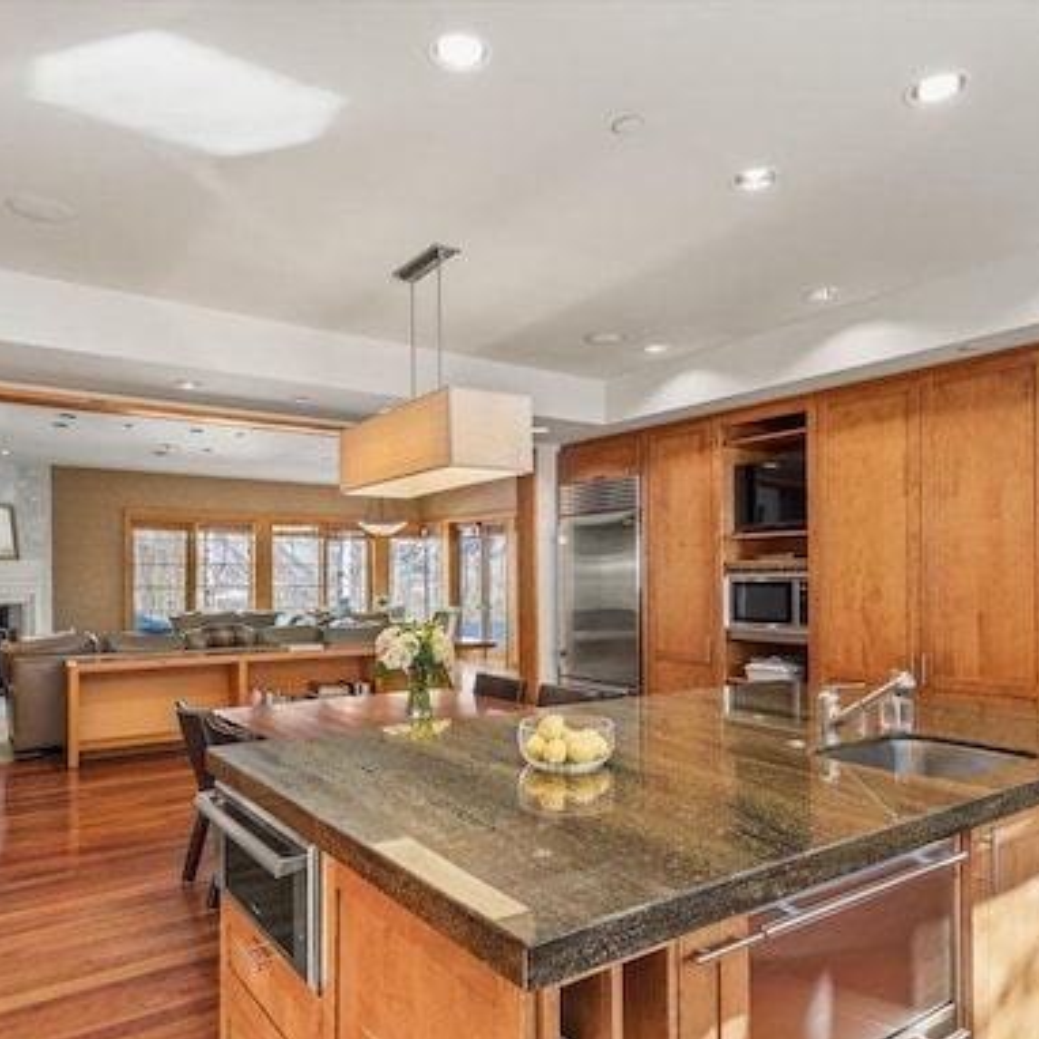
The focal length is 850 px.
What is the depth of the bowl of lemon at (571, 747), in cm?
198.1
